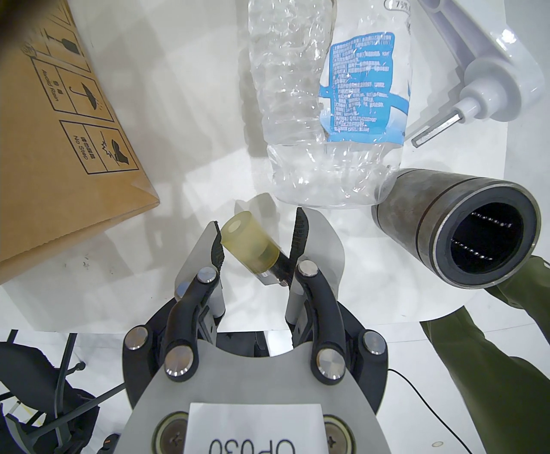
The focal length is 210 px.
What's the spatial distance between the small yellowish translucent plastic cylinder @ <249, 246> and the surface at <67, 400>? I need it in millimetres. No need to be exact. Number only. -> 1226
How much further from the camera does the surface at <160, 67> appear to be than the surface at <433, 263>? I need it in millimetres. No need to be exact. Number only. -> 51
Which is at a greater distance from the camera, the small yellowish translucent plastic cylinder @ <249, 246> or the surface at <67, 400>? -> surface at <67, 400>
